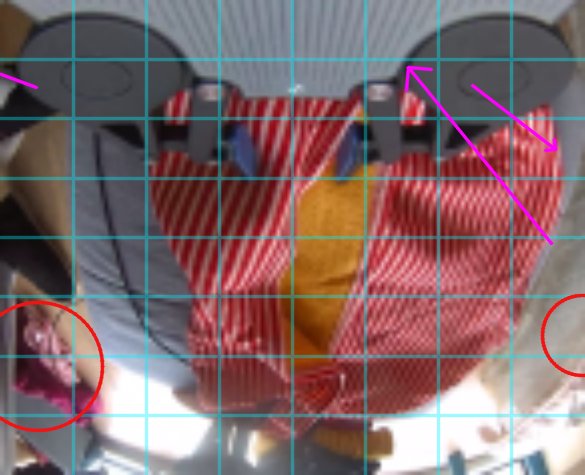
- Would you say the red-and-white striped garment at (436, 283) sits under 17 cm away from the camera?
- no
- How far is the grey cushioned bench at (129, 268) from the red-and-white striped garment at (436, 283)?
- It comes to 31.0 cm.
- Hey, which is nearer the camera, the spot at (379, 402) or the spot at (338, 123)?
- The spot at (338, 123) is in front.
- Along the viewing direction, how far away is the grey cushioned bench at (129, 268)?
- The depth is 26.4 cm.
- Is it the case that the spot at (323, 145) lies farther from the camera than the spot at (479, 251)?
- no
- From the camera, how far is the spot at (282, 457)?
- I'd estimate 33.5 cm.
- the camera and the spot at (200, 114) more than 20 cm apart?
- no
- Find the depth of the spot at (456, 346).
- Close to 26.4 cm.
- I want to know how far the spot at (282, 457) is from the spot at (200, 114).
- About 45.5 cm, straight-line.
